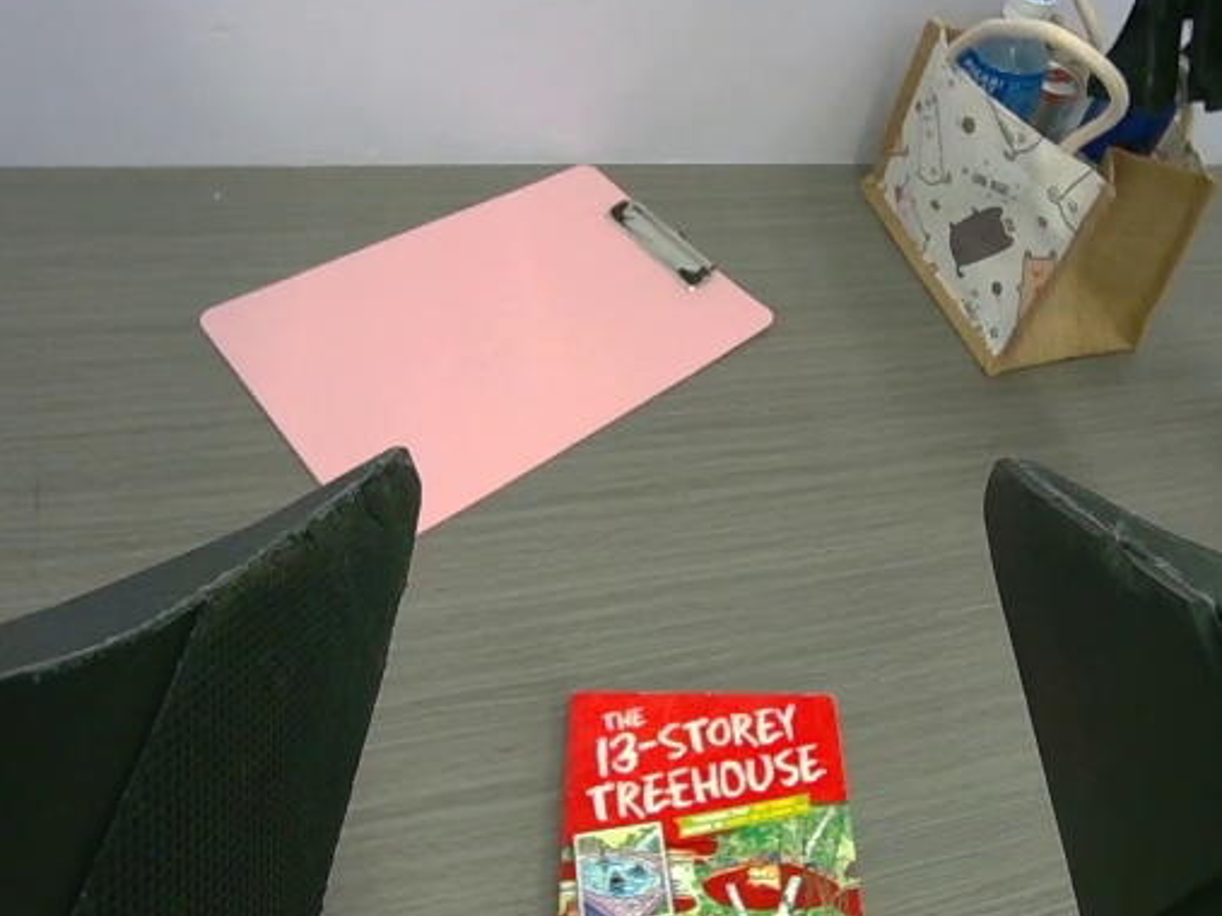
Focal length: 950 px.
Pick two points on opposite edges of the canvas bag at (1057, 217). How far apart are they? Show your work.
True size ≈ 24.0 cm
Edges: (884, 136), (1172, 272)
Size in the image = sqrt((1172 - 884)^2 + (272 - 136)^2) = 318 px
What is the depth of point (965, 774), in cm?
47.0
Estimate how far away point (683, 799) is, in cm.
42.2
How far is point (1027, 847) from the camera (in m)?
0.451
